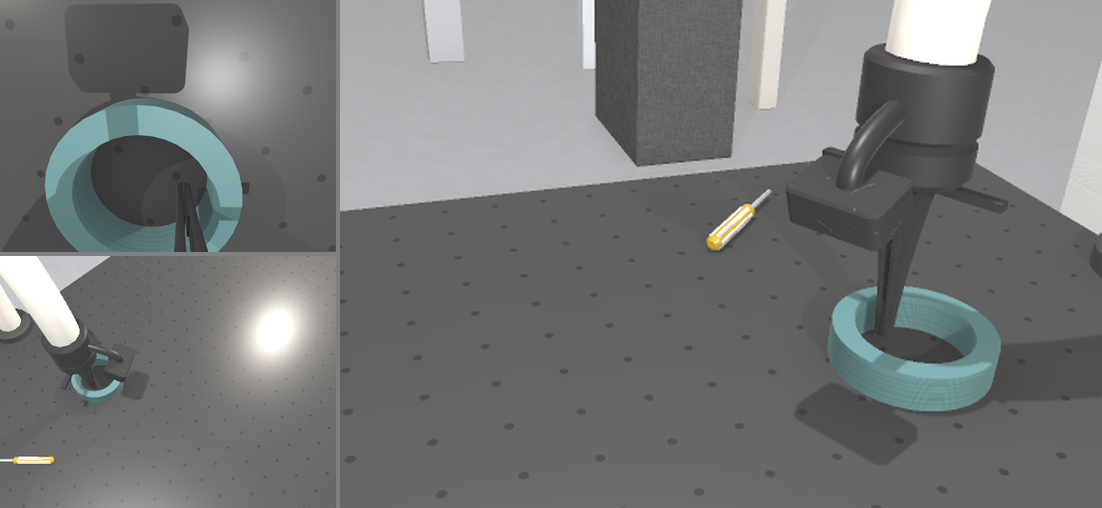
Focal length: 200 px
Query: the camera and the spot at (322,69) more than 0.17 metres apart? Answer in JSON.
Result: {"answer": false}
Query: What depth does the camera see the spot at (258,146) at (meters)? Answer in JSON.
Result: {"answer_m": 0.119}
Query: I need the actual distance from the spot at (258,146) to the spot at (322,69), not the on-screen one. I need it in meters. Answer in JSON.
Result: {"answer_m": 0.053}
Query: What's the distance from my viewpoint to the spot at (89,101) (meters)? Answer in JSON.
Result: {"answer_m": 0.117}
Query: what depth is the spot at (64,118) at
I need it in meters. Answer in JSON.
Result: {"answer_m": 0.120}
